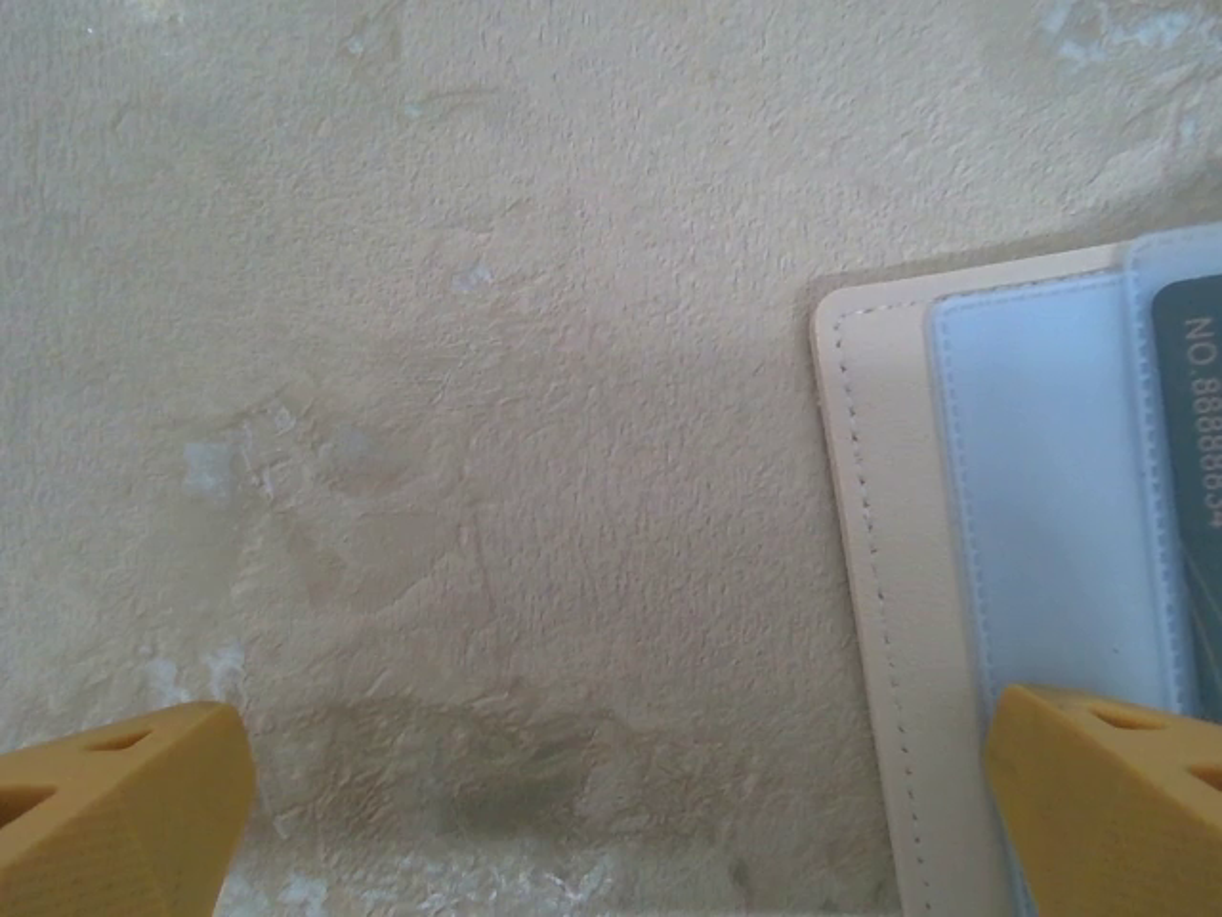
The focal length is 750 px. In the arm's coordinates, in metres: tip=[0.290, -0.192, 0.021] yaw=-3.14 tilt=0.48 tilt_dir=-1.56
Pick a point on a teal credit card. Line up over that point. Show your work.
Teal credit card: at (1186, 306)
Spot straight below the gripper: (609, 709)
Gap right in the picture ≈ 0.071 m
Gap up in the picture ≈ 0.053 m
Picture right, in the arm's axes = (cos(yaw), sin(yaw)) = (cos(-3.14), sin(-3.14)) = (-1.000, -0.002)
Picture up, in the arm's axes = (-sin(yaw), cos(yaw)) = (0.002, -1.000)
Move = gap right * picture right + gap up * picture up = 0.071 * (-1.000, -0.002) + 0.053 * (0.002, -1.000) = (-0.071, -0.053) m
Goal = tip + move = (0.290, -0.192) + (-0.071, -0.053) = (0.219, -0.245) m
Distance to move = sqrt((-0.071)^2 + (-0.053)^2) = 0.089 m
Lined up to begin with (within 0.02 m)? 0.089 >= 0.02, so no
